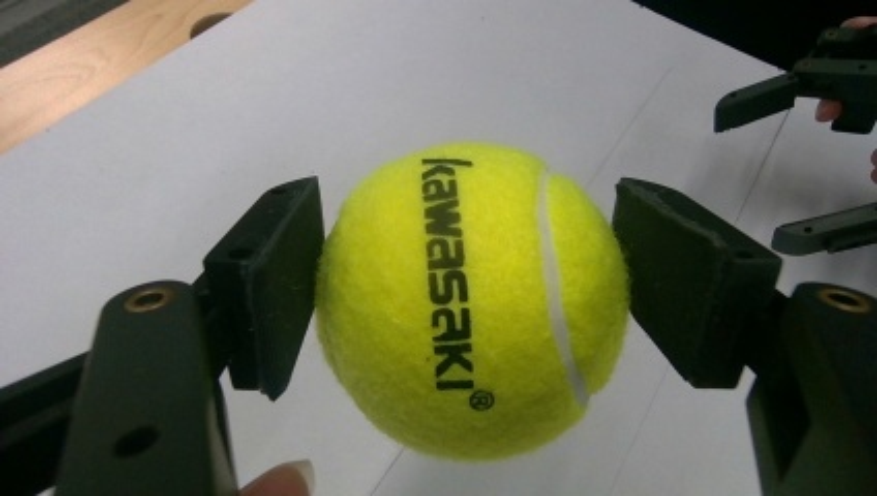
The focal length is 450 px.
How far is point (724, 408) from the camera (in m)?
0.240
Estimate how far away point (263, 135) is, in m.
0.297
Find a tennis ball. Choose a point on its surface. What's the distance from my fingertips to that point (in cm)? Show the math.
Where the fingertips would meet: at (458, 228), depth ≈ 10.8 cm
Tennis ball: at (472, 273), depth ≈ 6.3 cm
Forward = object depth - fingertip depth = 6.3 - 10.8 = -4.5 cm
Right of the fingertips ≈ 0.0 cm
Down from the fingertips ≈ 0.8 cm
Distance = sqrt(forward^2 + right^2 + down^2) = sqrt((-4.5)^2 + 0.0^2 + 0.8^2) = 4.6 cm
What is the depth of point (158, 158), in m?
0.281
